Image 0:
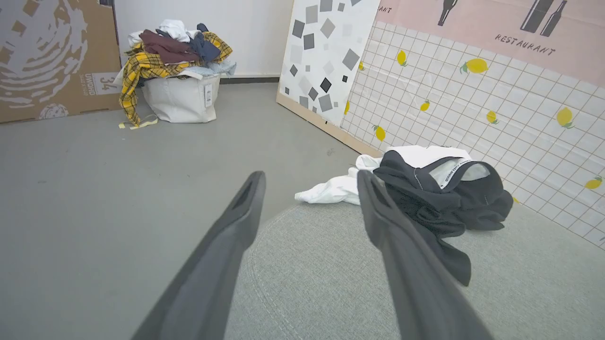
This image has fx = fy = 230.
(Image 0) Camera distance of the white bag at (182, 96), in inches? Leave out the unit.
43.1
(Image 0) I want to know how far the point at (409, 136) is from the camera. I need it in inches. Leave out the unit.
41.8
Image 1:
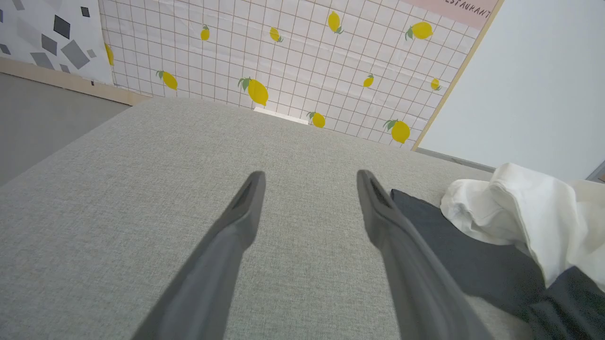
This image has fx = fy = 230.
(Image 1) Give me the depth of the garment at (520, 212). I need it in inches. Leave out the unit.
8.9
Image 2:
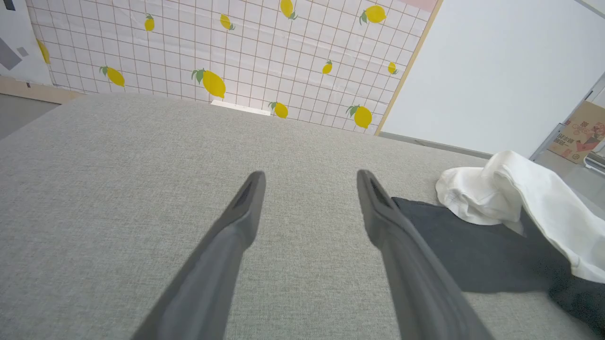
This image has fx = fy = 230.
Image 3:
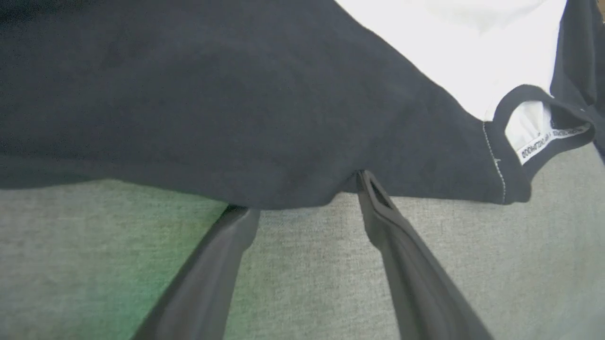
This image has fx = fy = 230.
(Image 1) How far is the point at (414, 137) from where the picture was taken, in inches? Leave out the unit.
37.5
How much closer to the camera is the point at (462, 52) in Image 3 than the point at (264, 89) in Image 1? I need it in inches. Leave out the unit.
28.0
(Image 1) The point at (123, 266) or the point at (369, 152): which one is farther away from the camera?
point at (369, 152)
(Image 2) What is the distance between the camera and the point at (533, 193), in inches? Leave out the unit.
9.8
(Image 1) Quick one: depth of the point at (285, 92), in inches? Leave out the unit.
34.8
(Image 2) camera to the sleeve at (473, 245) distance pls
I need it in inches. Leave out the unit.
9.7
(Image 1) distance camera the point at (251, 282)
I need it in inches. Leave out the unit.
6.5
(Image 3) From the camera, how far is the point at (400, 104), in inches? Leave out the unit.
5.9
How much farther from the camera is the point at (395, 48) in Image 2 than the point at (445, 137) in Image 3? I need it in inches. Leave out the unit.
25.6
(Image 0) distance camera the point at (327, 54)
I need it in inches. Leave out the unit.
48.8
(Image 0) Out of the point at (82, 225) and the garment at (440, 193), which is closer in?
garment at (440, 193)
